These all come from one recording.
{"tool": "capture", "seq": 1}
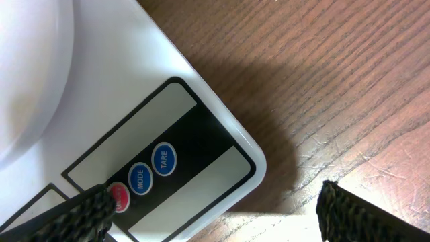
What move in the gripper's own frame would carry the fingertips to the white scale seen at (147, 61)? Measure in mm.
left 27mm / up 55mm / forward 18mm
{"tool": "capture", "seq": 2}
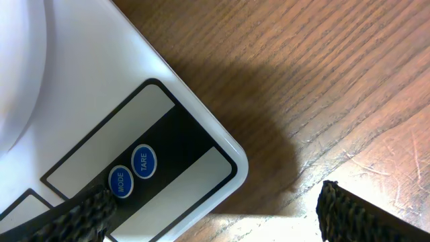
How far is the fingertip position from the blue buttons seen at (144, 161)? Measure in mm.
around 34mm
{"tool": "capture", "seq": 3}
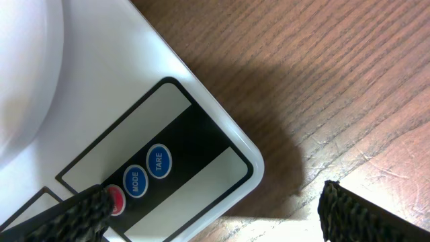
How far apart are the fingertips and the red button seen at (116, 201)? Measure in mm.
around 43mm
